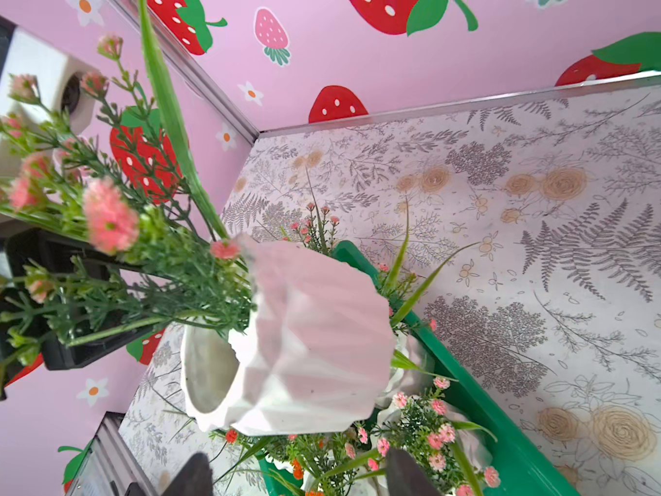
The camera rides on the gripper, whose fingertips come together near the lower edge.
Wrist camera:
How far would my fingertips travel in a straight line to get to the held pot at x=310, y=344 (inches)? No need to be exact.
Estimated at 2 inches.
